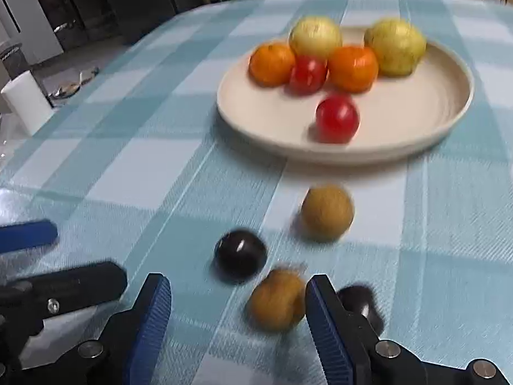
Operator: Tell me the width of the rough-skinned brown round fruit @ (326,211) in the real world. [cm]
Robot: approx. 2.6 cm
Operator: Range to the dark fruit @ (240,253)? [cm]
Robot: approx. 15.6 cm
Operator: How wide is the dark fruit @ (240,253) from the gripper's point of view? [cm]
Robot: approx. 2.4 cm
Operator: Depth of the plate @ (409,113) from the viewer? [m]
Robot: approx. 0.216 m
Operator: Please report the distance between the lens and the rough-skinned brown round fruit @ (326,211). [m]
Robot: approx. 0.157 m
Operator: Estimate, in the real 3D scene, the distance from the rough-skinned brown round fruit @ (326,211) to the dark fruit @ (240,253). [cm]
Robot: approx. 4.5 cm
